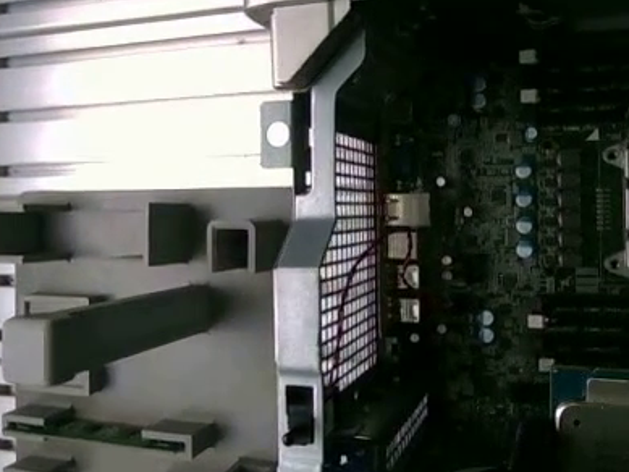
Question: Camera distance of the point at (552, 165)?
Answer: 0.290 m

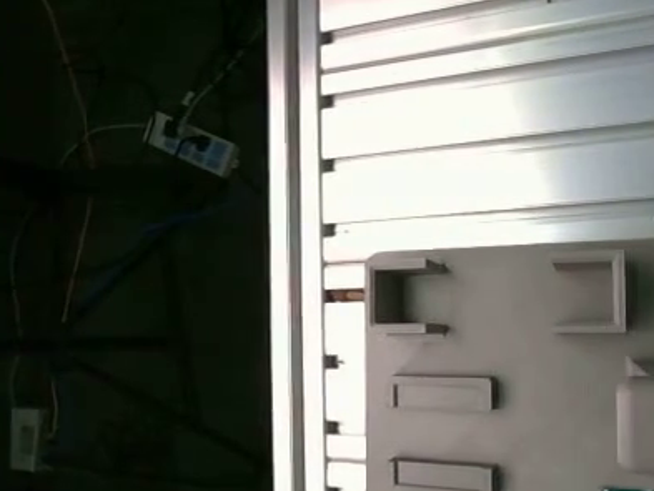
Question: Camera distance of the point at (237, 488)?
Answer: 1.197 m

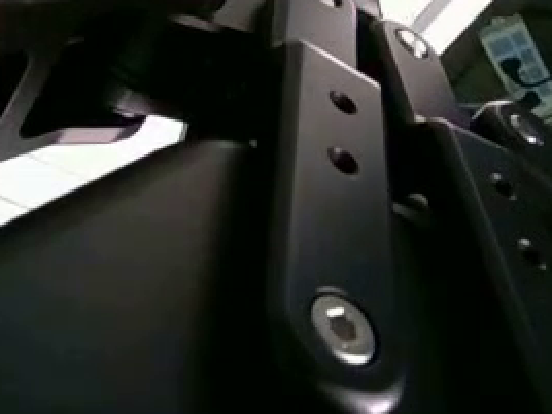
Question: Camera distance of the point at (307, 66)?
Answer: 0.102 m

